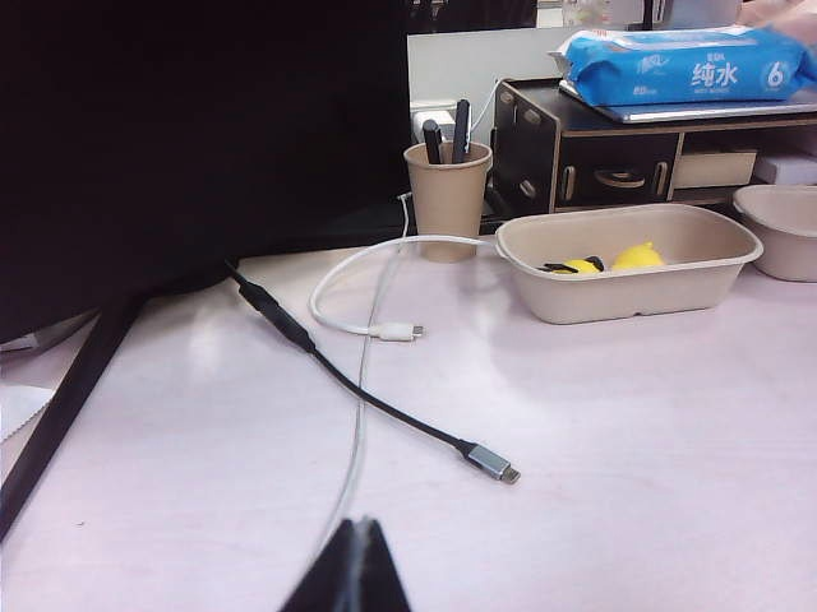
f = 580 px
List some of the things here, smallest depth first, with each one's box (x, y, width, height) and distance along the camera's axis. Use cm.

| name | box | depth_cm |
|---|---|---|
| black usb-c cable | [226, 261, 294, 222] | 29.9 |
| black monitor | [0, 0, 410, 343] | 37.2 |
| white usb cable | [309, 235, 186, 107] | 41.6 |
| yellow toy | [611, 241, 53, 29] | 44.0 |
| yellow toy | [540, 256, 64, 18] | 44.5 |
| black pen | [423, 119, 19, 45] | 44.8 |
| beige plastic container | [497, 204, 265, 120] | 46.8 |
| black desk organizer | [491, 79, 326, 138] | 48.1 |
| blue wet wipes pack | [553, 26, 264, 80] | 48.3 |
| brown paper cup | [403, 142, 90, 121] | 48.9 |
| black pen | [452, 99, 18, 64] | 51.3 |
| beige plastic container | [734, 185, 83, 97] | 51.9 |

